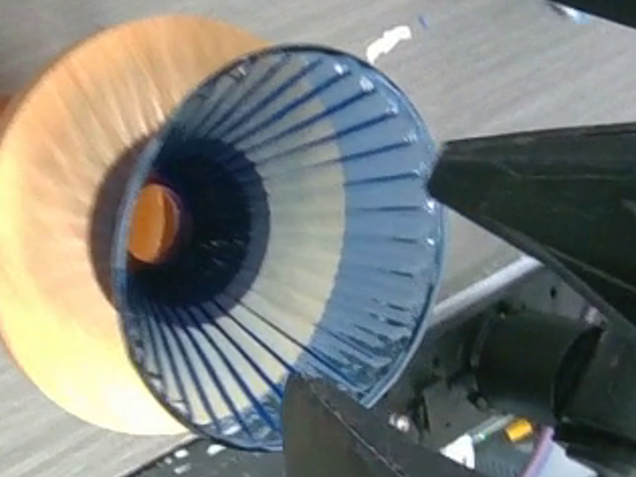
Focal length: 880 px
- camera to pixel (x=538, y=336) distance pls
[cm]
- Approximately 51.7 cm
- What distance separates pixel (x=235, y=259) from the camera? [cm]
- Approximately 26.6 cm
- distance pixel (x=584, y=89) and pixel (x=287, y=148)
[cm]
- Approximately 38.1 cm
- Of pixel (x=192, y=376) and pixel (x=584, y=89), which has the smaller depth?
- Pixel (x=192, y=376)
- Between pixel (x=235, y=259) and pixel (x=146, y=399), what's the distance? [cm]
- Approximately 5.1 cm
